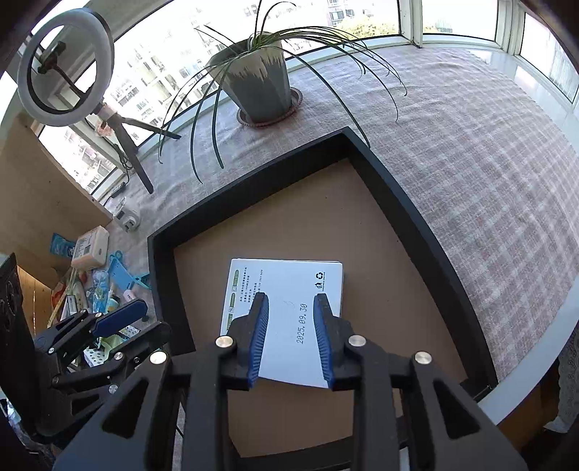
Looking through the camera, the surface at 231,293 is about 8.3 inches away.
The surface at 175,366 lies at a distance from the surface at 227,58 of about 16.0 inches.
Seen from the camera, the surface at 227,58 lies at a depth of 10.4 inches.
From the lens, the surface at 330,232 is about 10.0 inches away.
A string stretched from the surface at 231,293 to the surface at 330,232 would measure 5.0 inches.
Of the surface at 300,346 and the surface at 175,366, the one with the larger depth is the surface at 300,346.
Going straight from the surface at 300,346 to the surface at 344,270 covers 3.8 inches.
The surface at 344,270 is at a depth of 9.1 inches.
